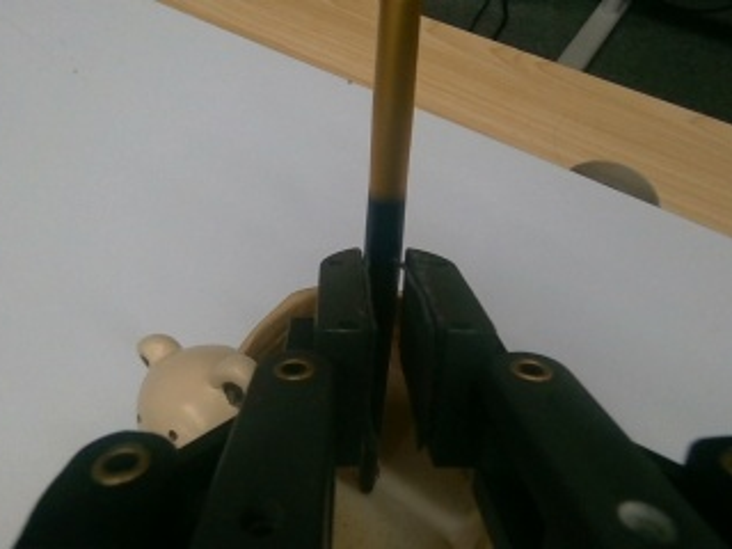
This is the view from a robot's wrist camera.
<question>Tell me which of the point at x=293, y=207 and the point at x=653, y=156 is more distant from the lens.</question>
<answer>point at x=653, y=156</answer>
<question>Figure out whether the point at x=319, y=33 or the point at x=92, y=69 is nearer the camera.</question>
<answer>point at x=92, y=69</answer>
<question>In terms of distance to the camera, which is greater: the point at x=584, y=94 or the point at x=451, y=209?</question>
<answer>point at x=584, y=94</answer>
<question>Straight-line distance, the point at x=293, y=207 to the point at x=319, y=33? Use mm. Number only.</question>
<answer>158</answer>
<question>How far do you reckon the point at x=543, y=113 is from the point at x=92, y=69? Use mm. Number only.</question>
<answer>266</answer>
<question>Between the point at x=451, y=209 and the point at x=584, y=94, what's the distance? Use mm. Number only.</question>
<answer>137</answer>
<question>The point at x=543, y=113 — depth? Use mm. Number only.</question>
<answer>296</answer>
